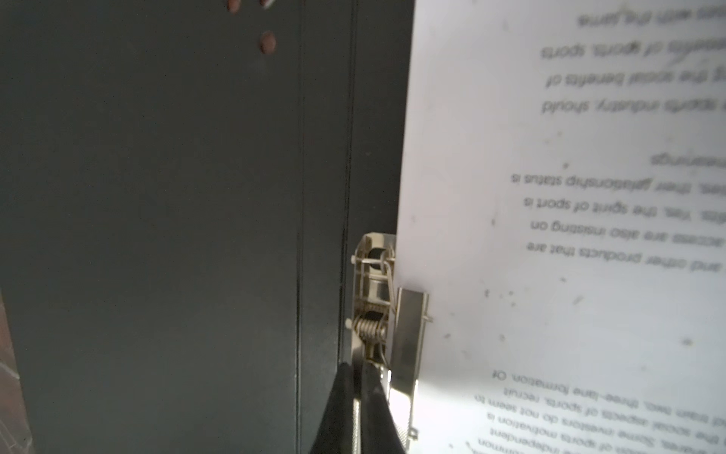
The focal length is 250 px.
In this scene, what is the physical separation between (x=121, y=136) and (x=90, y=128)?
2.1cm

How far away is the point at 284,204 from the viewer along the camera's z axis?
0.347 ft

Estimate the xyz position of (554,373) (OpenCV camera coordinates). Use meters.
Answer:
(0.065, 0.043, 0.082)

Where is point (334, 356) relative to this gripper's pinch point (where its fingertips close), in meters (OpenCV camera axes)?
(-0.007, 0.001, 0.017)

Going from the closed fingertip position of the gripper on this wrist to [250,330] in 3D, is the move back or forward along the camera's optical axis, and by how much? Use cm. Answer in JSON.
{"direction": "forward", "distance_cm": 2.7}

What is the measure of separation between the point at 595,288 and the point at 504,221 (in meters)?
0.030

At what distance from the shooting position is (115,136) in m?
0.125

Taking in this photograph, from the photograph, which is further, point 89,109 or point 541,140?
point 89,109

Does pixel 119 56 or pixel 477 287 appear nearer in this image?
pixel 477 287

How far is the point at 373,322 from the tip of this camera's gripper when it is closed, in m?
0.020

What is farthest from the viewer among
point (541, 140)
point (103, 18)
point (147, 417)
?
point (147, 417)

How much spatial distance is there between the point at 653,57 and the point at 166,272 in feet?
0.627

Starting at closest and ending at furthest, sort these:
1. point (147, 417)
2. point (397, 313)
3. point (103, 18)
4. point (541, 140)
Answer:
point (541, 140) < point (397, 313) < point (103, 18) < point (147, 417)

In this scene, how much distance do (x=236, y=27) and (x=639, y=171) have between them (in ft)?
0.455

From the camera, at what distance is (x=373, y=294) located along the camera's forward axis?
0.321 feet

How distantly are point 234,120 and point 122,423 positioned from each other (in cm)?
19.3

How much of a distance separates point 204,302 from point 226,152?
0.228 feet

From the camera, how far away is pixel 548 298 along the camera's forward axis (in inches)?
3.12

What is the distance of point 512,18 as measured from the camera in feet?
0.234

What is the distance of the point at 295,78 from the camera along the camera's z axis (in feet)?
0.315

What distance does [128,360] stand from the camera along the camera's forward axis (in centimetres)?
15.0

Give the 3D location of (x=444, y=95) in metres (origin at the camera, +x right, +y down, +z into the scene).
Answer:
(0.028, -0.039, 0.080)

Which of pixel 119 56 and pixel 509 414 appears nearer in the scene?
pixel 509 414

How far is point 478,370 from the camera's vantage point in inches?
3.50

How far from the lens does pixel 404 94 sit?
0.086m

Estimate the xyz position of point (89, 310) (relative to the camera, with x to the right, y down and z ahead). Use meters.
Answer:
(-0.158, 0.046, 0.153)

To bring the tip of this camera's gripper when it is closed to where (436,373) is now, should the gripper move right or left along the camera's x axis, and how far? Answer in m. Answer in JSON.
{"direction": "right", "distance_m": 0.031}
